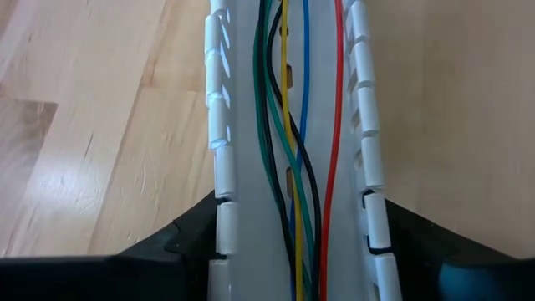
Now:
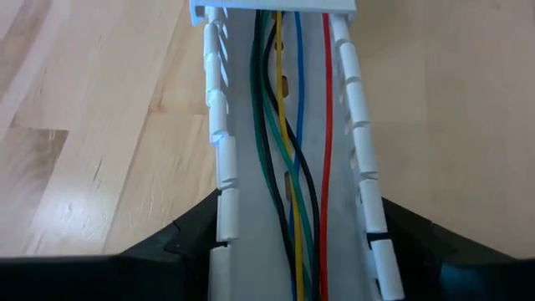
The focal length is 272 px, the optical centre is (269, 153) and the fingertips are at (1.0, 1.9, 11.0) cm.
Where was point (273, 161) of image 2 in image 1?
[276, 158]
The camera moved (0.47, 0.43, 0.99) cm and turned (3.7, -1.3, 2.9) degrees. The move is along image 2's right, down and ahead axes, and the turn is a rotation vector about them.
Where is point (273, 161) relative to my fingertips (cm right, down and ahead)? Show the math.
In image 1: (276, 158)
Lens distortion: small, but the shift is too small to rely on once the turn is undone
Estimated depth ≈ 10.4 cm
Right of the camera = (x - centre x) × depth / focal length = (273 - 269) × 10.4 / 272 = 0.2 cm
Down from the camera = (y - centre y) × depth / focal length = (161 - 153) × 10.4 / 272 = 0.3 cm
Offset = (right, down, depth) - fingertips = (0.2, 0.3, 10.4) - (1.0, 1.9, 11.0) = (-0.8, -1.6, -0.6) cm
Between the fingers? maybe
